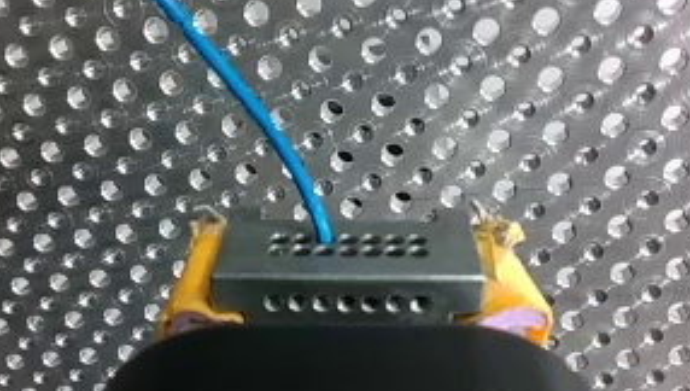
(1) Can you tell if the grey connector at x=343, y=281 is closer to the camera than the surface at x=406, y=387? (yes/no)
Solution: no
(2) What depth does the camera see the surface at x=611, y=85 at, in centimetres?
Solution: approximately 25.4 centimetres
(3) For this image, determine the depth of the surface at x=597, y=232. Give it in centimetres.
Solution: approximately 27.6 centimetres
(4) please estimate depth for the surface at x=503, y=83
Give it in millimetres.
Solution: approximately 260 millimetres
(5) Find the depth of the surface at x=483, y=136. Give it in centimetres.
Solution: approximately 26.9 centimetres
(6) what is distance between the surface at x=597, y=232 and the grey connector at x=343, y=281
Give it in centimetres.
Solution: approximately 19.2 centimetres
